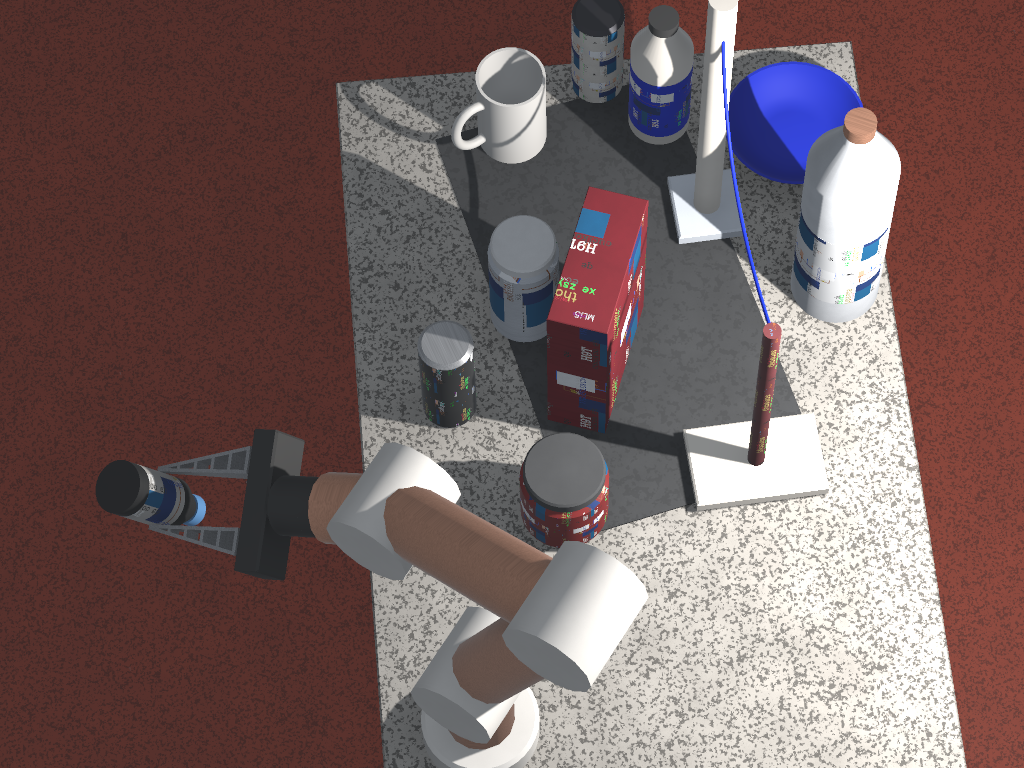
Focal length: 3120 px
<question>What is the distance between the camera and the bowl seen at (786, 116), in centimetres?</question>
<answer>About 320 centimeters.</answer>
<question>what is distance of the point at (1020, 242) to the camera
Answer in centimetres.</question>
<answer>About 393 centimeters.</answer>
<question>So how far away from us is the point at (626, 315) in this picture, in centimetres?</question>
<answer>About 298 centimeters.</answer>
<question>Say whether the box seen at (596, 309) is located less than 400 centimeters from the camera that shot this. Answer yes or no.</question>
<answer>Yes.</answer>
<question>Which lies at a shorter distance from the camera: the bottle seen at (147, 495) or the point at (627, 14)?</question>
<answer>The bottle seen at (147, 495).</answer>
